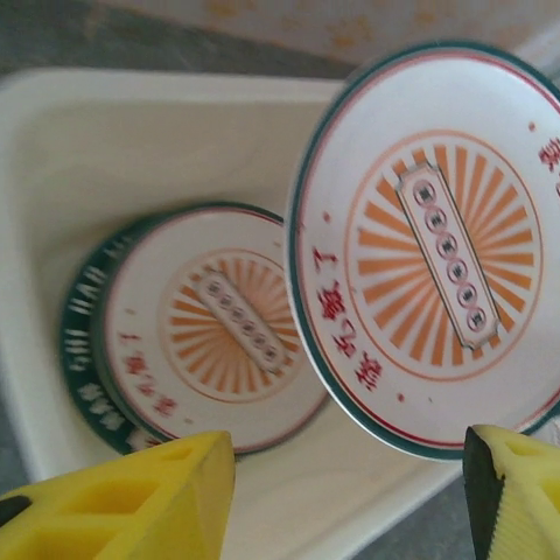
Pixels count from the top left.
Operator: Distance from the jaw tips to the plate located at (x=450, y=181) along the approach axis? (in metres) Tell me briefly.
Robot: 0.136m more.
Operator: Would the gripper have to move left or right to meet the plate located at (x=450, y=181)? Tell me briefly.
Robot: Right!
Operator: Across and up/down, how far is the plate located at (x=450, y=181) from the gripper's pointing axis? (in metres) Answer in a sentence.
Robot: Move the gripper 0.045m to the right and 0.023m up.
